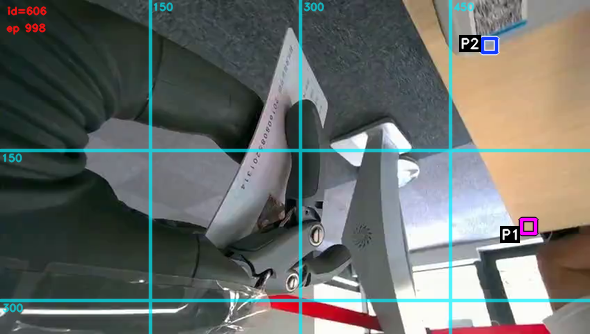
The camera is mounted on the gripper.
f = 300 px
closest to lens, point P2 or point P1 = point P2
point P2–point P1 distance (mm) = 420
